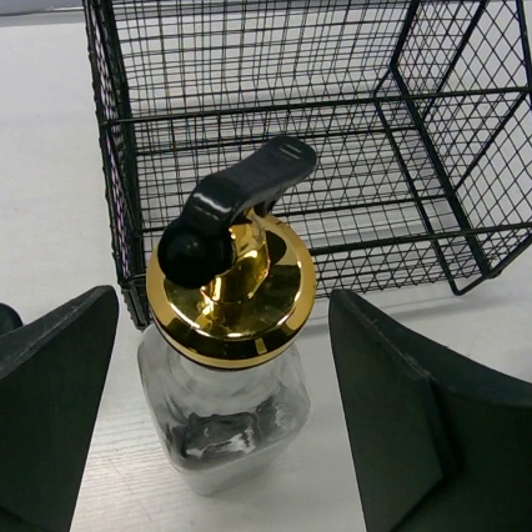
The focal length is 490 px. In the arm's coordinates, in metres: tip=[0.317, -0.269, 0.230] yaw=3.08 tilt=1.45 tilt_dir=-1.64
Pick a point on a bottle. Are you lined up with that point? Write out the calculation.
Bottle: pixel (200, 396)
Where the gripper would land if lowered vertically: (209, 434)
Error right in the image ≈ -0.005 m
Error up in the image ≈ -0.028 m (as if seen from straight overhead; perspective puts the point's pixel above the landing spot)
Image right, in the arm's axes = (cos(yaw), sin(yaw)) = (cos(3.08), sin(3.08)) = (-0.998, 0.062)
Image up, in the arm's axes = (-sin(yaw), cos(yaw)) = (-0.062, -0.998)
Move = error right · image right + error up · image up = -0.005 · (-0.998, 0.062) + (-0.028) · (-0.062, -0.998) = (0.007, 0.028) m
New position = tip + move = (0.317, -0.269) + (0.007, 0.028) = (0.324, -0.241) m
Distance to move = √(0.007² + 0.028²) = 0.029 m
Lined up (within 0.02 m)? 0.029 ≥ 0.02, so no
